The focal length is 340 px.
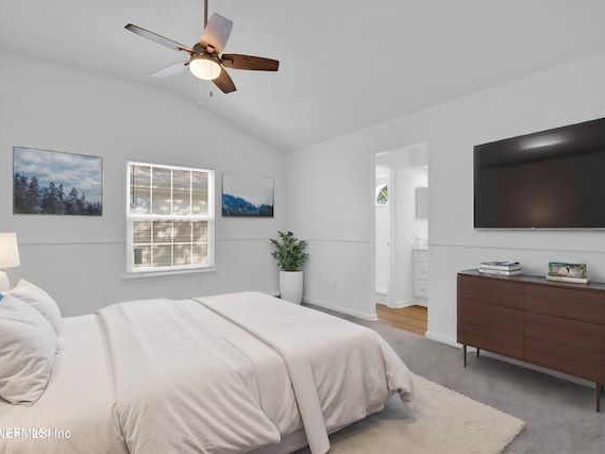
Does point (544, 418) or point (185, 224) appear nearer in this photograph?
point (544, 418)

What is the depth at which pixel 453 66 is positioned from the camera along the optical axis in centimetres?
309

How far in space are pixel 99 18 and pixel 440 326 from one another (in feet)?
15.0

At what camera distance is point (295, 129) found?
16.3 ft

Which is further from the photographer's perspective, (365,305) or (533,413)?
(365,305)

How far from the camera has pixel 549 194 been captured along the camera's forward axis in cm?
286

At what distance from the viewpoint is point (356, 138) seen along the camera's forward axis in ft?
15.3

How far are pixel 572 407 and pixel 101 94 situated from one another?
5.47 metres

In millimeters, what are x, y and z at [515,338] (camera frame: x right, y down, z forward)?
(1638, 861, 2694)

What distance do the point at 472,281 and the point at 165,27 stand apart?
366cm

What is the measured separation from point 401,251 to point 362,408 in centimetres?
360

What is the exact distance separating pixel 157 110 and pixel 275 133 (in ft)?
5.54

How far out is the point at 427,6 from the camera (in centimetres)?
258

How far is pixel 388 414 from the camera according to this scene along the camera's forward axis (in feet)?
7.36

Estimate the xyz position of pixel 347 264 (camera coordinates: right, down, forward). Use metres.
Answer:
(0.62, 0.52, 4.84)

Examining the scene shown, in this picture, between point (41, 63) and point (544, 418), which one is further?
point (41, 63)

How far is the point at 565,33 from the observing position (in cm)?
253

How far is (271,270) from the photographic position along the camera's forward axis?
568cm

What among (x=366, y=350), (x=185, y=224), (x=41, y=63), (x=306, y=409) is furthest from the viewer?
(x=185, y=224)

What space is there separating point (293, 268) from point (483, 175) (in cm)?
303

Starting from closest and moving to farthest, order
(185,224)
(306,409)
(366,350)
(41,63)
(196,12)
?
(306,409) → (366,350) → (196,12) → (41,63) → (185,224)

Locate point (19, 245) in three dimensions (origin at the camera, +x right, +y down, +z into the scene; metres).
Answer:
(-3.10, 0.20, 3.68)

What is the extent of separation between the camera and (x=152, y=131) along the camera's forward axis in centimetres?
456
